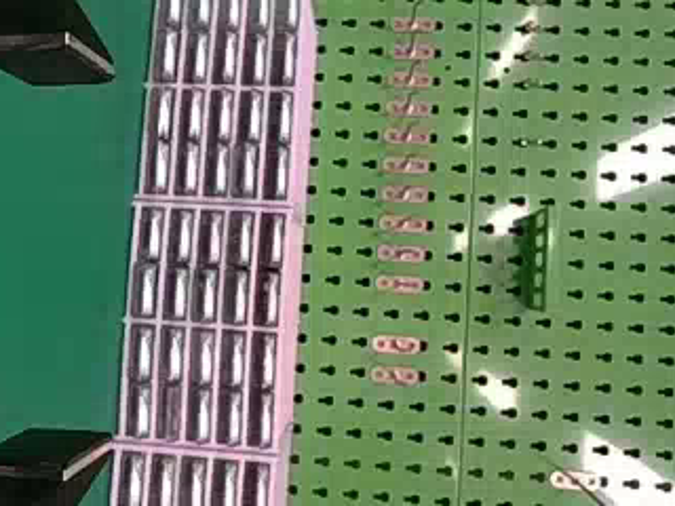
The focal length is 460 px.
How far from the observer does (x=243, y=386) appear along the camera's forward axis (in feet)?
1.980

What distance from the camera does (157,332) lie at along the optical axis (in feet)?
2.003

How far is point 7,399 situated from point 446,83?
2.440 ft

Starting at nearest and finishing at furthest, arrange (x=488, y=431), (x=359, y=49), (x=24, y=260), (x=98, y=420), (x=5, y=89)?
1. (x=5, y=89)
2. (x=24, y=260)
3. (x=98, y=420)
4. (x=488, y=431)
5. (x=359, y=49)

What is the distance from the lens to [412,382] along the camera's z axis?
73.9 cm

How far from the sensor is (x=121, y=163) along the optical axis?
59.6cm

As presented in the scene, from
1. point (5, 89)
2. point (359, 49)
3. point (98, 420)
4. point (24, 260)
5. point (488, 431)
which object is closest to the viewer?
point (5, 89)

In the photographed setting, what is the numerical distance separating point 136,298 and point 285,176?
26.2 cm

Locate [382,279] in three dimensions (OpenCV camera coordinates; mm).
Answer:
(75, 44, 756)

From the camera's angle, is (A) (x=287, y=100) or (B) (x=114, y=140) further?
(A) (x=287, y=100)

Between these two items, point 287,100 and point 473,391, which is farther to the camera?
point 473,391

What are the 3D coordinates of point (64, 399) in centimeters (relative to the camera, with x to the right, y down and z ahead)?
(-30.5, 16.4, 50.3)

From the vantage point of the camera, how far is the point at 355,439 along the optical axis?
73.7 cm

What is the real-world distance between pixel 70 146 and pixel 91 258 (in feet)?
0.434

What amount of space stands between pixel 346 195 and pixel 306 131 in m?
0.122

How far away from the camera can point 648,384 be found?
2.360ft

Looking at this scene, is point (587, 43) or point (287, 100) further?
point (587, 43)

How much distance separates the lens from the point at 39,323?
460 mm

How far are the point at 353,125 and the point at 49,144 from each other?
0.462 metres

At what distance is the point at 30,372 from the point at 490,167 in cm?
69.7

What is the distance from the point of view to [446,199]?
0.762m

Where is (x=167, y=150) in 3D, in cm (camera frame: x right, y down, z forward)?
(-23.5, -14.2, 63.0)

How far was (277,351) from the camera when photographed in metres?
0.607
